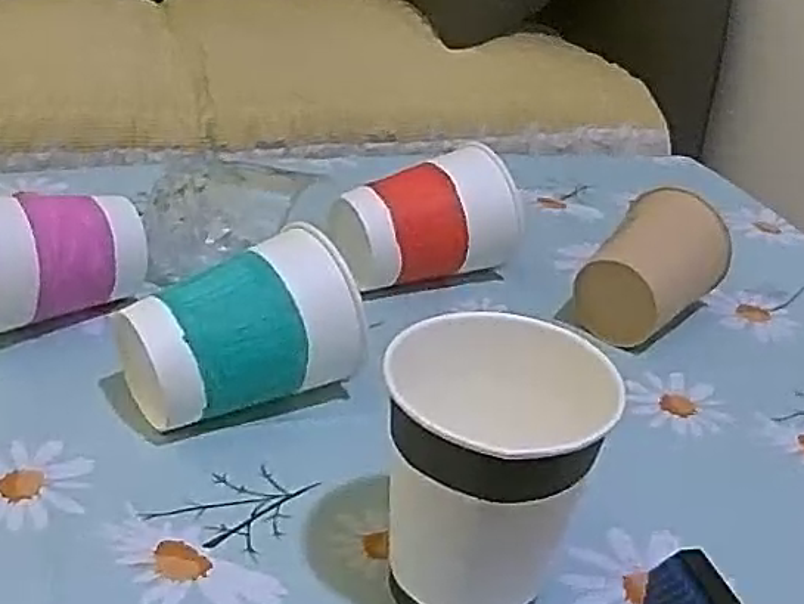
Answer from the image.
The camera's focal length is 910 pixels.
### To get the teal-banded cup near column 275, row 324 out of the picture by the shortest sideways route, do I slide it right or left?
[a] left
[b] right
a

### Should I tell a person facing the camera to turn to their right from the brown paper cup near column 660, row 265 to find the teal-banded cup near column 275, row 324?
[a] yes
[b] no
a

